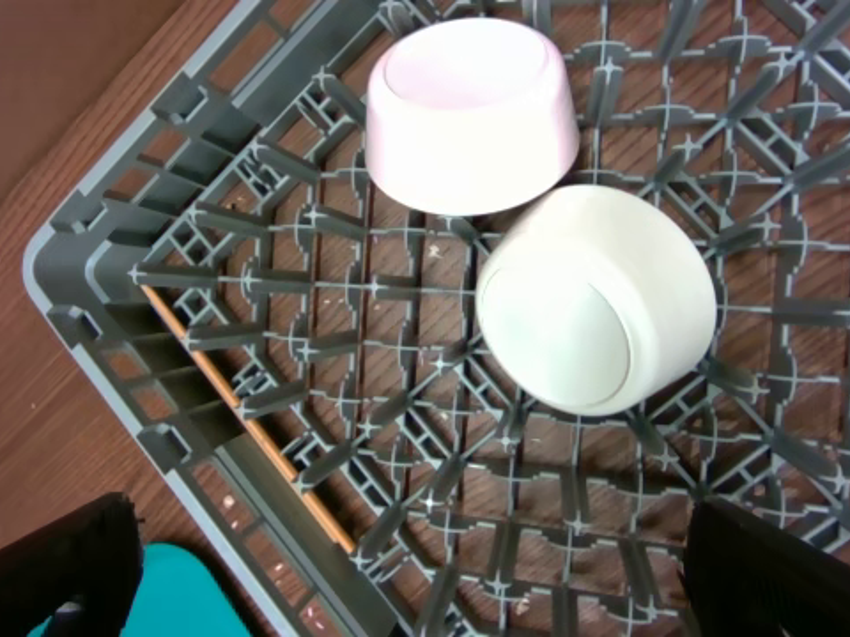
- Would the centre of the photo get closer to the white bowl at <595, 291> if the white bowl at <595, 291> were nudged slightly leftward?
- Yes
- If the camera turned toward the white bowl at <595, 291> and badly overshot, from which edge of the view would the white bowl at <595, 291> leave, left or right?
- Left
